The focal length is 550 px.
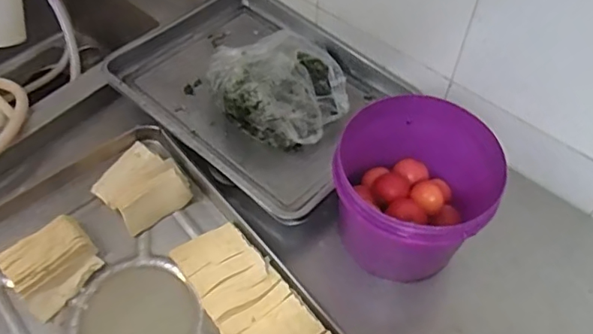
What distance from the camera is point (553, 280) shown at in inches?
33.39

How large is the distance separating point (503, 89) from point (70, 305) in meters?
0.76

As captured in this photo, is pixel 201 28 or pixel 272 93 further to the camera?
pixel 201 28

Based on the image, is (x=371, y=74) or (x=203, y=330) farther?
(x=371, y=74)

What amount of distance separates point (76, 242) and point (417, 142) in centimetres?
55.0

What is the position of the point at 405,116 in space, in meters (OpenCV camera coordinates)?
(0.164, -0.076, 0.819)

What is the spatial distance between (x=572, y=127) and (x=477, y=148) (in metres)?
0.14

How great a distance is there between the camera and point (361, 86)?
1038 mm

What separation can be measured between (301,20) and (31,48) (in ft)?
2.44

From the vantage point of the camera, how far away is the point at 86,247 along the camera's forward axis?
837 mm

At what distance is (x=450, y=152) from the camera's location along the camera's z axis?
0.90 metres

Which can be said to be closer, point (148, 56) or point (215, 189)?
point (215, 189)

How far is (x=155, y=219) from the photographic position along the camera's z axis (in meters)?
0.89

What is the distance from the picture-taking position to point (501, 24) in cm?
83.6

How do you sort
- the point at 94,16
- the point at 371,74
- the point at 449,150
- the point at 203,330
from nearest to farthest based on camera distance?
the point at 203,330 < the point at 449,150 < the point at 371,74 < the point at 94,16

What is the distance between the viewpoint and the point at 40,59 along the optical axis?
141.1 centimetres

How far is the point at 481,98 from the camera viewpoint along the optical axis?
36.03 inches

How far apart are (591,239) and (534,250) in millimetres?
105

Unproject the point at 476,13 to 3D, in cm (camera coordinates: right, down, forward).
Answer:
(27.8, -23.7, 84.4)

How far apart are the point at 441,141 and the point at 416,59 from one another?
0.568 feet

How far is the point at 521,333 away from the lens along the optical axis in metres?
0.81

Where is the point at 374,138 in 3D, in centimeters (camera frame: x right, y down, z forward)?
(12.1, -4.3, 84.2)

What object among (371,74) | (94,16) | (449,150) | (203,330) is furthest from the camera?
(94,16)
